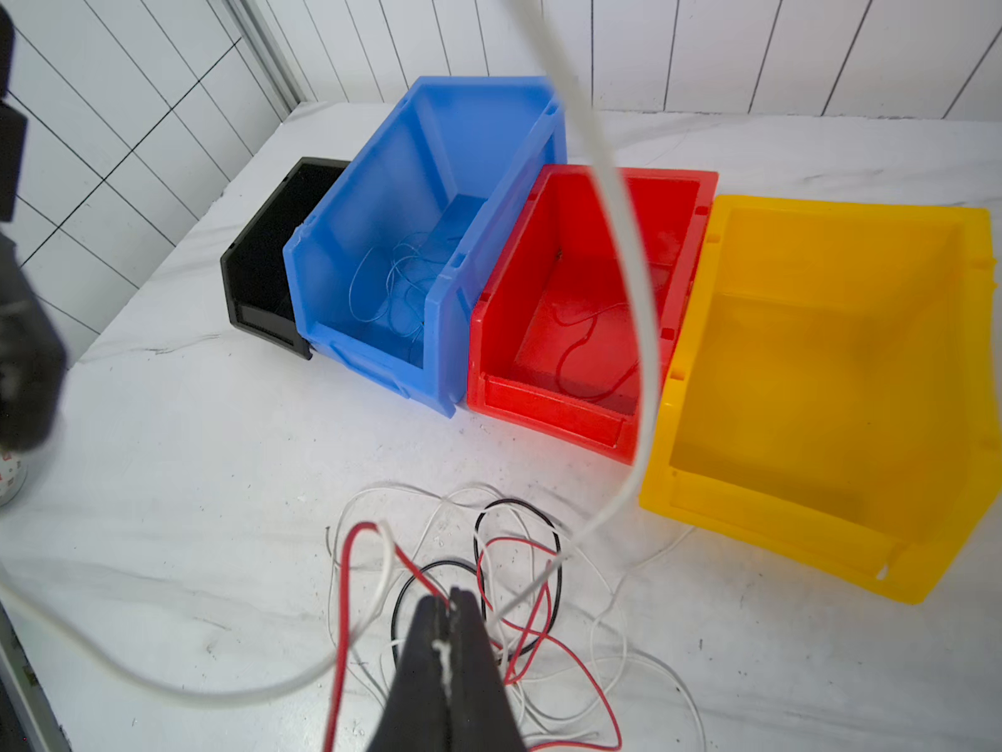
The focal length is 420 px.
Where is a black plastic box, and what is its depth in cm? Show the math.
Location: (252, 267)
Endpoints: (260, 336), (293, 167)
Apparent span = √((293 - 260)² + (336 - 167)²) = 172 px
Real span ≈ 17.3 cm
Depth = focal length · real span / apparent span = 420 · 17.3 / 172 = 42.2 cm
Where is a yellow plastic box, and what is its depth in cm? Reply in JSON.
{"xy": [828, 432], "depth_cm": 25.5}
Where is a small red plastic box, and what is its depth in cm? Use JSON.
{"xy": [544, 283], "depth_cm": 36.4}
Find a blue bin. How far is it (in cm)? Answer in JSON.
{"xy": [394, 252], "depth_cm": 41.2}
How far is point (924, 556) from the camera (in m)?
0.183
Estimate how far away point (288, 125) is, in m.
0.693
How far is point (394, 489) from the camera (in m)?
0.328
